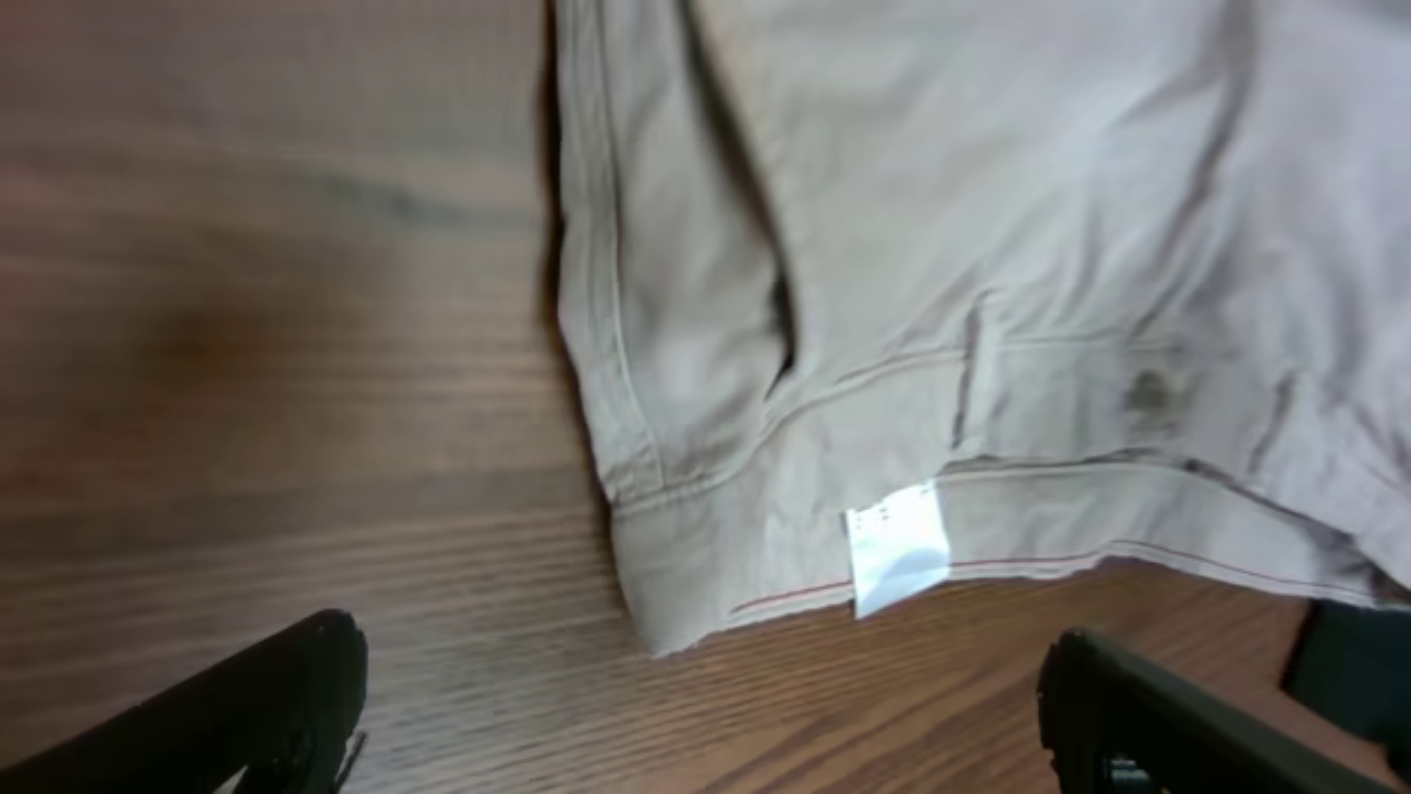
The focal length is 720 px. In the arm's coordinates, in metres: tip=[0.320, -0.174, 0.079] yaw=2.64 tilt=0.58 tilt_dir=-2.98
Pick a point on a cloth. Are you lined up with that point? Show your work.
Cloth: at (986, 239)
Spot straight below the gripper: (531, 497)
Error right in the image ≈ 0.151 m
Error up in the image ≈ 0.072 m
Image right, in the arm's axes = (cos(yaw), sin(yaw)) = (cos(2.64), sin(2.64)) = (-0.877, 0.481)
Image up, in the arm's axes = (-sin(yaw), cos(yaw)) = (-0.481, -0.877)
Move = error right × image right + error up × image up = 0.151 × (-0.877, 0.481) + 0.072 × (-0.481, -0.877) = (-0.167, 0.009) m
Target = tip + move = (0.320, -0.174) + (-0.167, 0.009) = (0.153, -0.165) m
Distance to move = √((-0.167)² + 0.009²) = 0.167 m
Lined up (within 0.02 m)? 0.167 ≥ 0.02, so no
